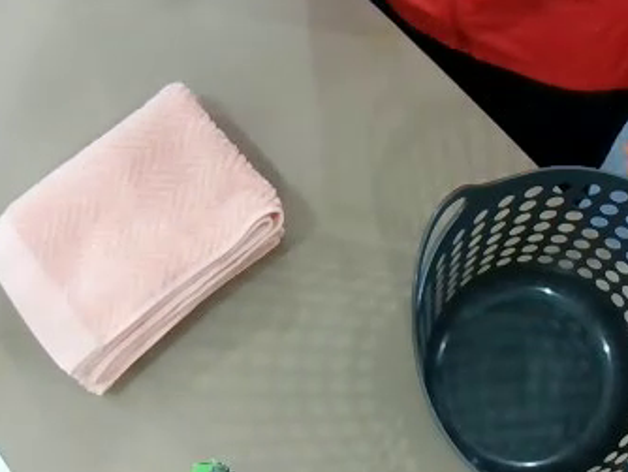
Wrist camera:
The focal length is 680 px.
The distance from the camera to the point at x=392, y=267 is 25.3 in.
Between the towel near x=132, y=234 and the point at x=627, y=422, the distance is 18.9 in.
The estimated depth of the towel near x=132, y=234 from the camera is 23.8 in.
